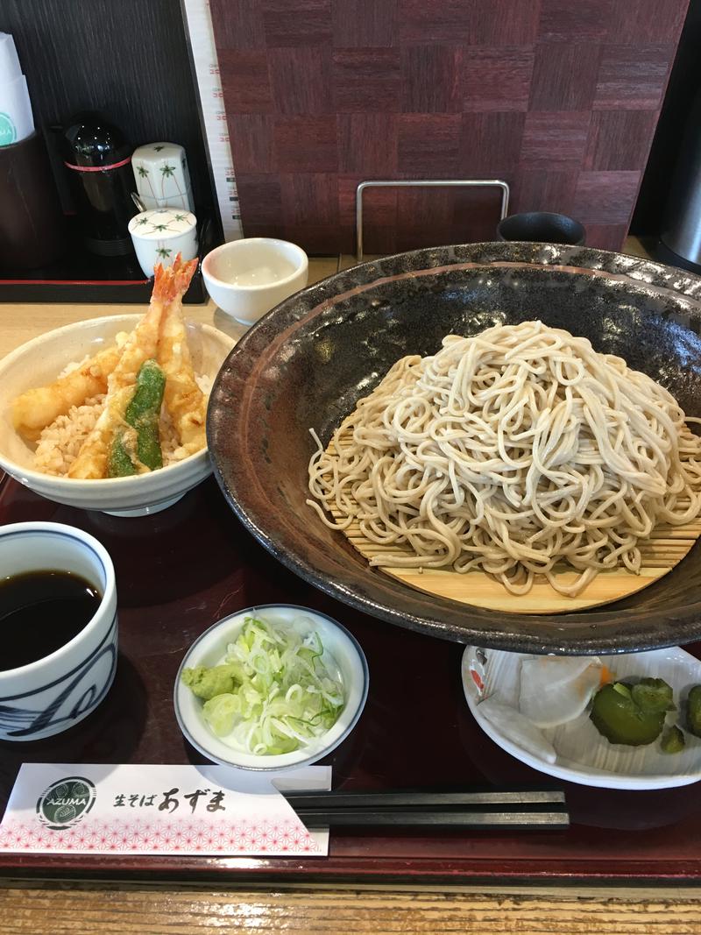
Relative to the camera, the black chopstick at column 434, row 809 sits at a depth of 41.1 centimeters.
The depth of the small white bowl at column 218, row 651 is 44.9 centimeters.
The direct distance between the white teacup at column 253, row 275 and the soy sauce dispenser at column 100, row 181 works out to 13.8 centimeters.
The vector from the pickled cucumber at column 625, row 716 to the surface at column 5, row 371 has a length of 36.6 centimeters.
